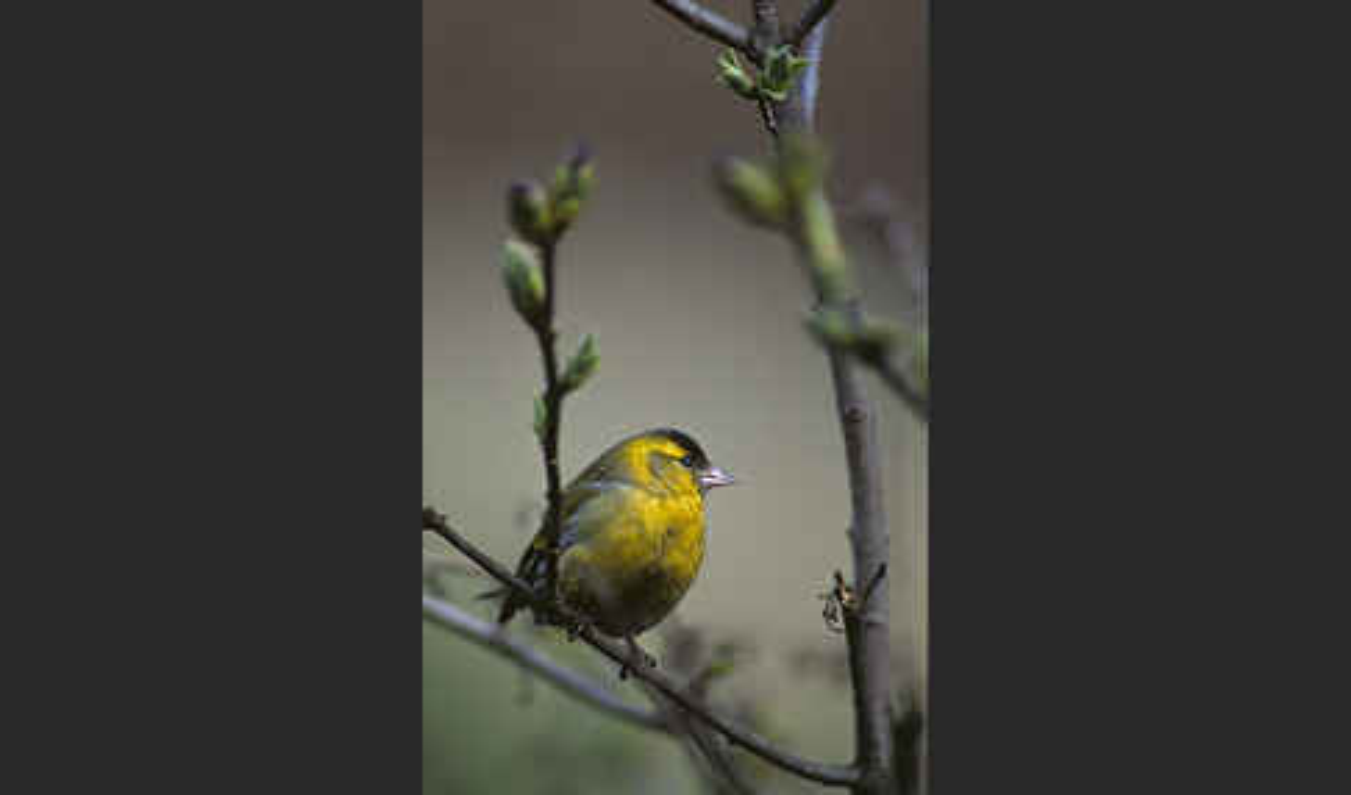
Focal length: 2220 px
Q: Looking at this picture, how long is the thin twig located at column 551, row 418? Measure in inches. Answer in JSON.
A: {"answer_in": 4.3}
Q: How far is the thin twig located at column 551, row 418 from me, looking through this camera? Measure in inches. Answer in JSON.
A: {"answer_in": 27.4}
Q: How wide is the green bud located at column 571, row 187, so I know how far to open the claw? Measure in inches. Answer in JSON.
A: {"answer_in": 0.4}
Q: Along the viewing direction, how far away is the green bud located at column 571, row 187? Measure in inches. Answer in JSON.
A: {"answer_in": 26.0}
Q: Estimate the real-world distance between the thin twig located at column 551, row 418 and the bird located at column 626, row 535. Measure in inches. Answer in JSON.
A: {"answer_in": 8.8}
